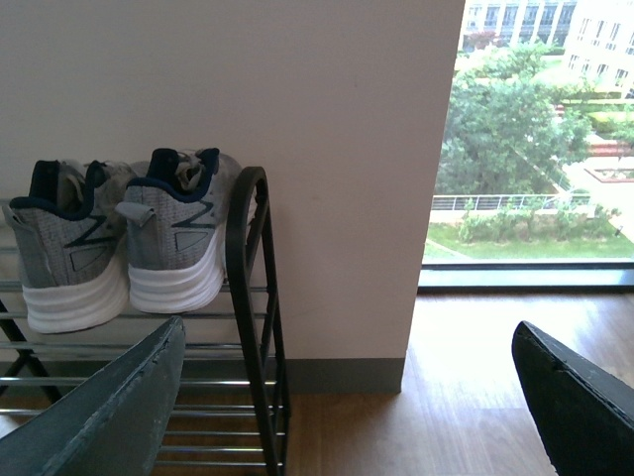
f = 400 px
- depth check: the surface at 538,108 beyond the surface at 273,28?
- yep
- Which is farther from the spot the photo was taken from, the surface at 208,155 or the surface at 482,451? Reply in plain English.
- It's the surface at 482,451.
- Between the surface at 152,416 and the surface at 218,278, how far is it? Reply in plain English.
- About 28.7 centimetres.
